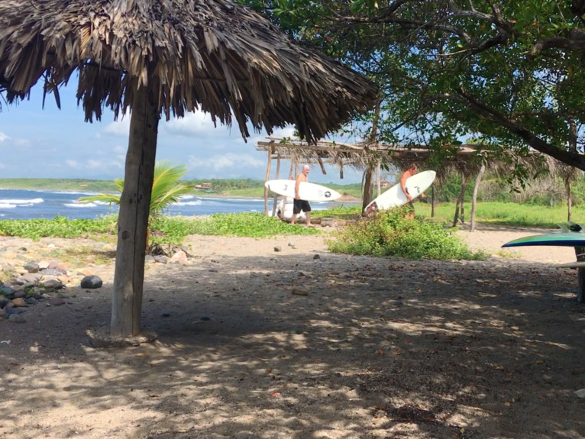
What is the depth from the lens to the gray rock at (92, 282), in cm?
653.5
